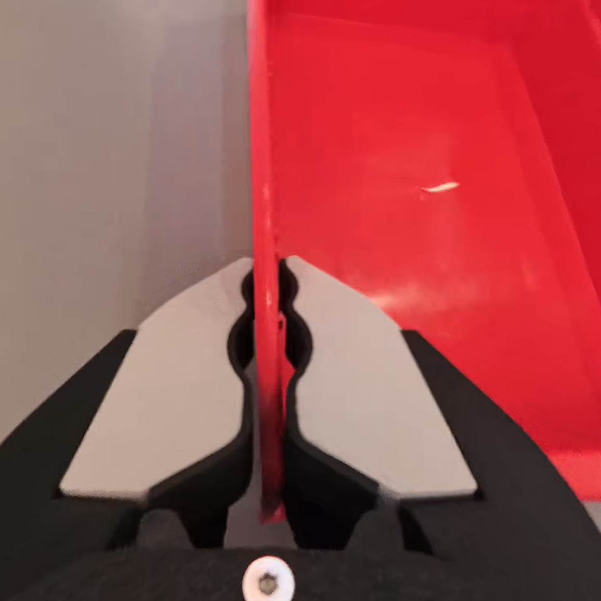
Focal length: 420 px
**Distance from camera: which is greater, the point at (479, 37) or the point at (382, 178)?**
the point at (479, 37)

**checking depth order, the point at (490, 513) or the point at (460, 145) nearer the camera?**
the point at (490, 513)

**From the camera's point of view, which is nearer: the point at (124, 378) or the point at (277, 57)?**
the point at (124, 378)

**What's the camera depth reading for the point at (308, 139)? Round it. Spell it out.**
nine inches

